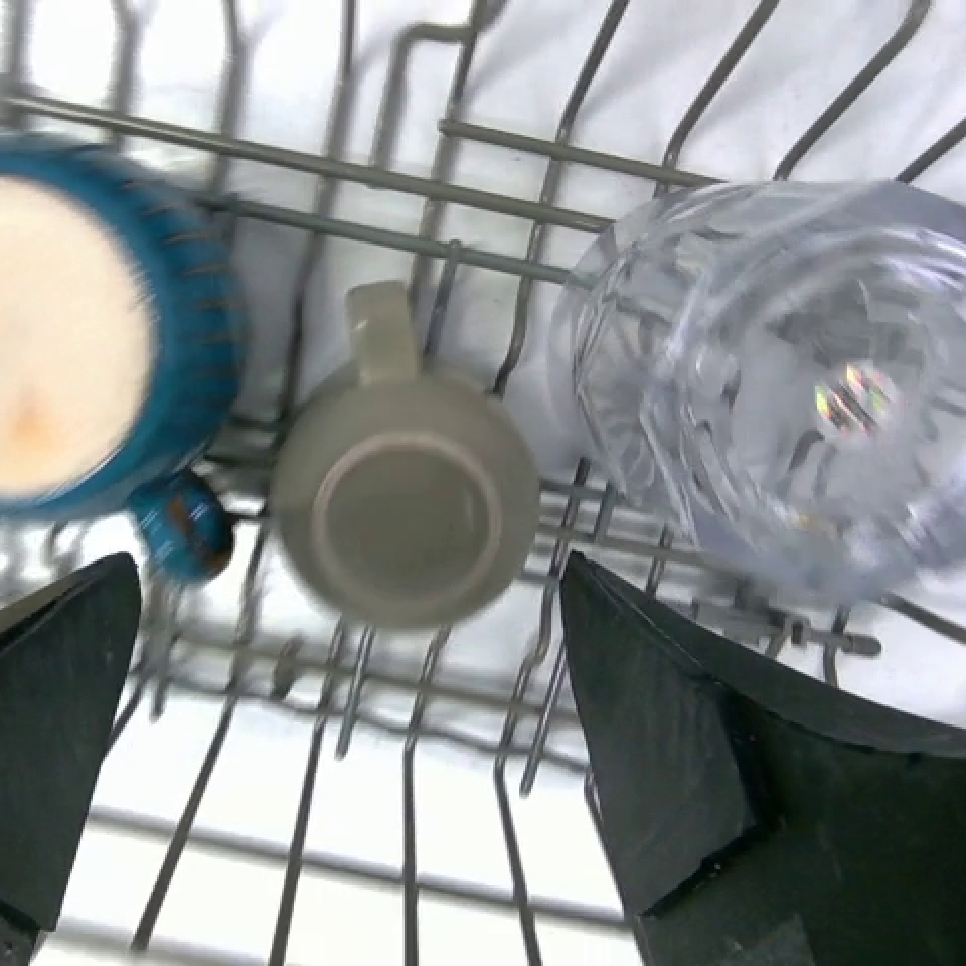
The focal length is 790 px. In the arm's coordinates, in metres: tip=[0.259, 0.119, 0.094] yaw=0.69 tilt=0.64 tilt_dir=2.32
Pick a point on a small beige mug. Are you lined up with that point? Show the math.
Small beige mug: at (403, 506)
Where the gripper would land if it went straight down: (354, 543)
Error right in the image ≈ 0.011 m
Error up in the image ≈ 0.008 m
Image right, in the arm's axes = (cos(yaw), sin(yaw)) = (cos(0.69), sin(0.69)) = (0.771, 0.637)
Image up, in the arm's axes = (-sin(yaw), cos(yaw)) = (-0.637, 0.771)
Move = error right × image right + error up × image up = 0.011 × (0.771, 0.637) + 0.008 × (-0.637, 0.771) = (0.003, 0.013) m
Goal = tip + move = (0.259, 0.119) + (0.003, 0.013) = (0.262, 0.132) m
Distance to move = √(0.003² + 0.013²) = 0.013 m
Lined up (within 0.02 m)? 0.013 < 0.02, so yes
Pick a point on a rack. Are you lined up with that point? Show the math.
Rack: at (320, 808)
Where the gripper would land if it went straight down: (354, 543)
Error right in the image ≈ -0.018 m
Error up in the image ≈ -0.114 m
Image right, in the arm's axes = (cos(yaw), sin(yaw)) = (cos(0.69), sin(0.69)) = (0.771, 0.637)
Image up, in the arm's axes = (-sin(yaw), cos(yaw)) = (-0.637, 0.771)
Move = error right × image right + error up × image up = -0.018 × (0.771, 0.637) + (-0.114) × (-0.637, 0.771) = (0.059, -0.099) m
Goal = tip + move = (0.259, 0.119) + (0.059, -0.099) = (0.318, 0.020) m
Distance to move = √(0.059² + (-0.099)²) = 0.115 m
Lined up (within 0.02 m)? 0.115 ≥ 0.02, so no
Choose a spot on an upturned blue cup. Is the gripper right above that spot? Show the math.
Upturned blue cup: at (19, 333)
Where the gripper would land if it went straight down: (354, 543)
Error right in the image ≈ -0.063 m
Error up in the image ≈ 0.045 m
Image right, in the arm's axes = (cos(yaw), sin(yaw)) = (cos(0.69), sin(0.69)) = (0.771, 0.637)
Image up, in the arm's axes = (-sin(yaw), cos(yaw)) = (-0.637, 0.771)
Move = error right × image right + error up × image up = -0.063 × (0.771, 0.637) + 0.045 × (-0.637, 0.771) = (-0.077, -0.005) m
Goal = tip + move = (0.259, 0.119) + (-0.077, -0.005) = (0.182, 0.114) m
Distance to move = √((-0.077)² + (-0.005)²) = 0.077 m
Lined up (within 0.02 m)? 0.077 ≥ 0.02, so no
